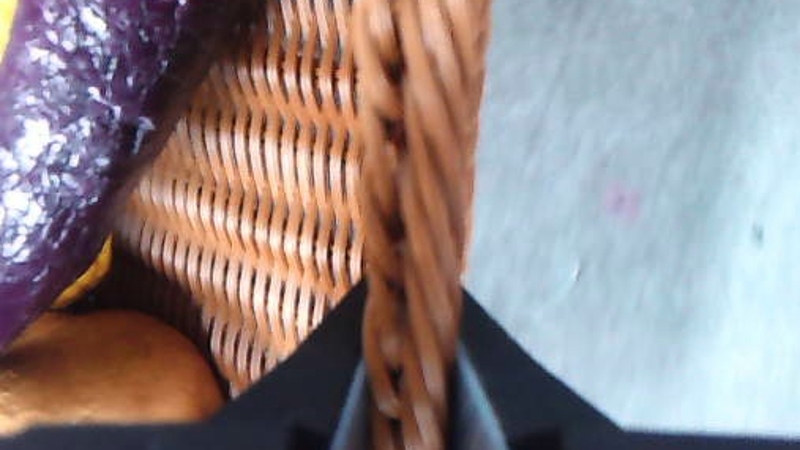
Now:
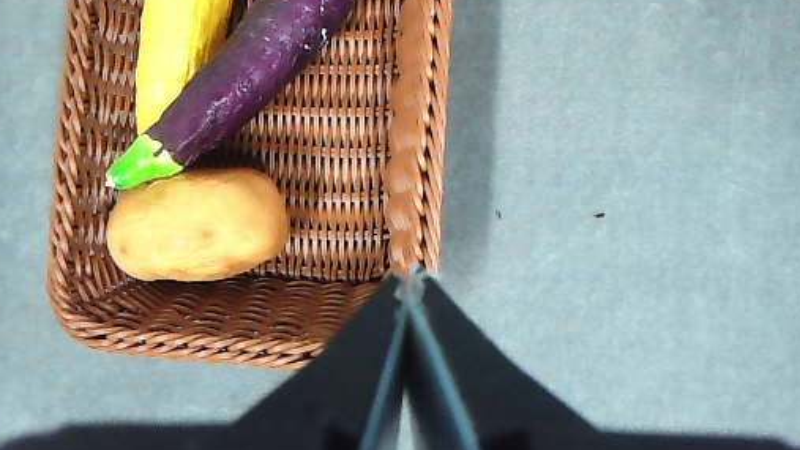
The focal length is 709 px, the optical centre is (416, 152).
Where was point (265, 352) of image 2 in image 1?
out of view
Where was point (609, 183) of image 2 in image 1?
out of view
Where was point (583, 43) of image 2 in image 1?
out of view
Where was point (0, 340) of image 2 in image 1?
hidden
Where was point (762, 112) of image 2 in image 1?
out of view
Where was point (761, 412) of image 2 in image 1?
out of view
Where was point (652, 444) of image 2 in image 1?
on the gripper
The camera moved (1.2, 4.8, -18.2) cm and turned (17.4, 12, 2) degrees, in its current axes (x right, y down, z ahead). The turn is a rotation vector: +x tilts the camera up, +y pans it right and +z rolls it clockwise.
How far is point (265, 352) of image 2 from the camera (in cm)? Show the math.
Match in image 1: out of view, so can't triangulate
Depth by eye ≈ 32.9 cm
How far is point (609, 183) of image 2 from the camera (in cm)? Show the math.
Match in image 1: out of view, so can't triangulate
Depth by eye ≈ 37.5 cm
